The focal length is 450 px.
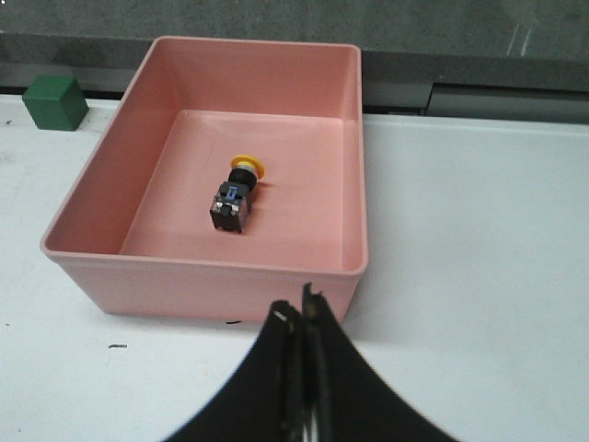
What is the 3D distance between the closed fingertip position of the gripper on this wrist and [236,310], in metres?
0.272

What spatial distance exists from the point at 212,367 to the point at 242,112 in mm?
336

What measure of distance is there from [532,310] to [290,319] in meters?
0.387

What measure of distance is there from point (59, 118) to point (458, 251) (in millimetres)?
486

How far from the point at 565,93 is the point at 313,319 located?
1.981ft

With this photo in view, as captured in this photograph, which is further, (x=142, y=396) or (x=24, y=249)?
(x=24, y=249)

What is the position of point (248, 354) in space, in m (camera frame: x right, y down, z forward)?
(-0.008, 0.027, 0.086)

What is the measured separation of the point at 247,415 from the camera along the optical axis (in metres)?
0.066

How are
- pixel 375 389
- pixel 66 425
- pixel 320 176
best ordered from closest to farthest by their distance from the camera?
pixel 375 389 < pixel 66 425 < pixel 320 176

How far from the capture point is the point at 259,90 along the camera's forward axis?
0.565 m

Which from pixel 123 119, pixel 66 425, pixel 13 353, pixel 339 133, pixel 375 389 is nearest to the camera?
pixel 375 389

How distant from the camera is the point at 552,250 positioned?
45.7 cm

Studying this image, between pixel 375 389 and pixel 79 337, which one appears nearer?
pixel 375 389

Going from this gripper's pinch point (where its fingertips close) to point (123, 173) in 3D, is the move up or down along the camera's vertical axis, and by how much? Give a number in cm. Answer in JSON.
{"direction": "up", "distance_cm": 6.8}

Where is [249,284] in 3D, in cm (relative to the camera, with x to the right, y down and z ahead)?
(-3.1, 5.5, 33.9)

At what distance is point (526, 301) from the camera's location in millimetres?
418

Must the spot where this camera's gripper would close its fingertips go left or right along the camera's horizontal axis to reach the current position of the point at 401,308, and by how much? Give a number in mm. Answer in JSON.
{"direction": "right", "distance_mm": 97}

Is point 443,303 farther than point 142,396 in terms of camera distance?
Yes

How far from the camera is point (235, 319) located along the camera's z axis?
394 mm

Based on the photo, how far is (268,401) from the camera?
0.070 meters

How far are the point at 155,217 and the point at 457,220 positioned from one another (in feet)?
1.041

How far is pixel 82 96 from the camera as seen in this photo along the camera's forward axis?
58.0cm

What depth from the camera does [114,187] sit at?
0.432 m

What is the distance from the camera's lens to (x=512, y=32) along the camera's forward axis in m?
0.565

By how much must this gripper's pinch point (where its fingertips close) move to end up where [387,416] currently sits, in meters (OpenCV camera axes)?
(0.011, -0.002, -0.051)

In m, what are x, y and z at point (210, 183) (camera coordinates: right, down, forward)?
(-0.091, -0.030, 0.508)
